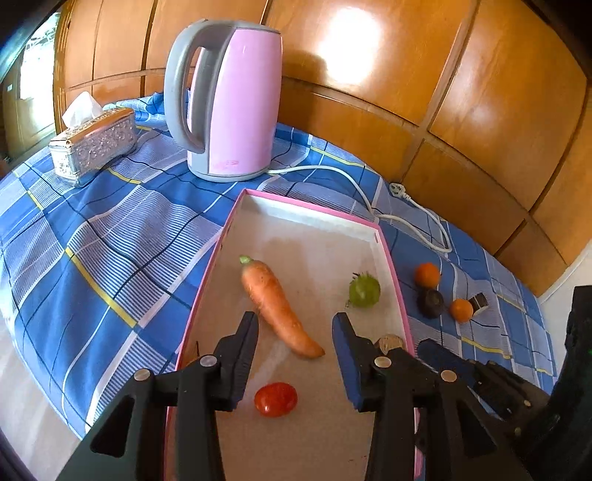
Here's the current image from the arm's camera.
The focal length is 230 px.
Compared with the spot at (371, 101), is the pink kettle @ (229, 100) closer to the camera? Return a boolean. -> True
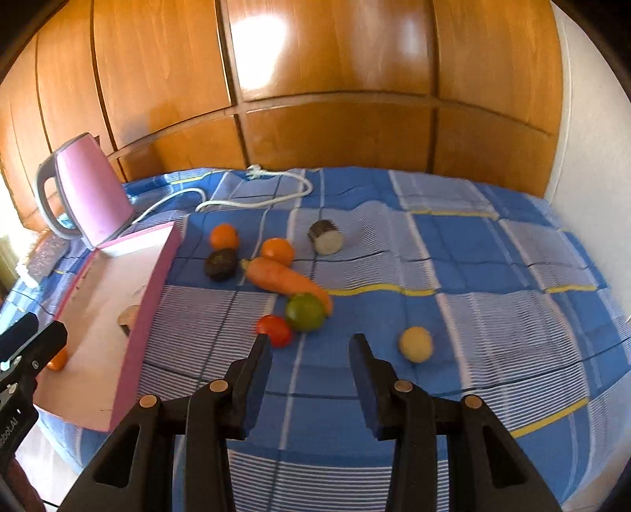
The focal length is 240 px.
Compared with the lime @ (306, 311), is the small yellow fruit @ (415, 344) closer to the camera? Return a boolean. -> True
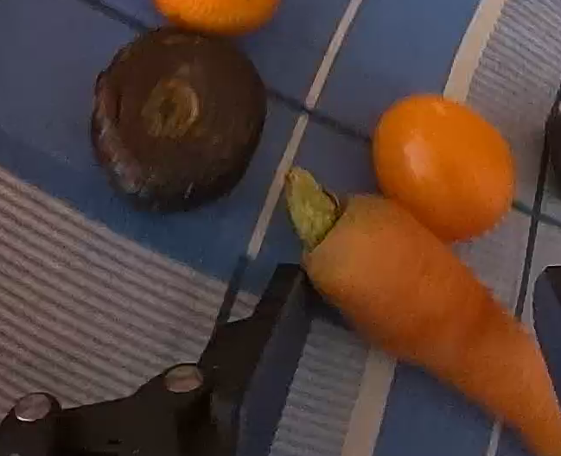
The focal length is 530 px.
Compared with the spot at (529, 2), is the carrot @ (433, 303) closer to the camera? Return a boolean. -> True
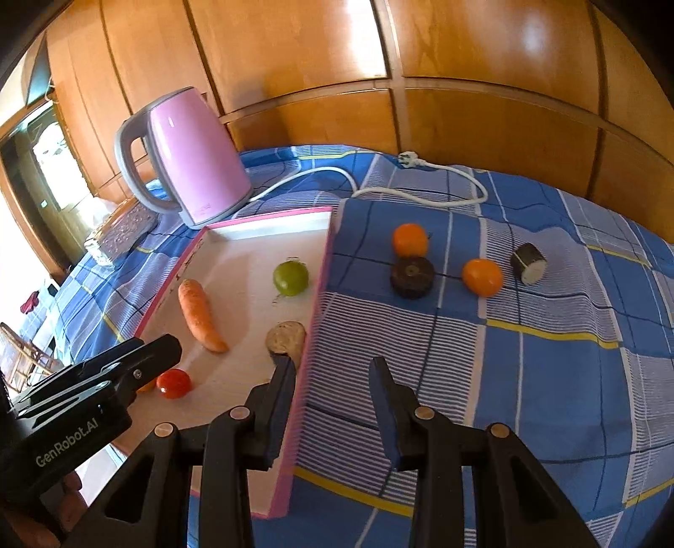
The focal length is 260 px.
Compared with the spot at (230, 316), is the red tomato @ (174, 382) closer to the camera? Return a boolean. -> True
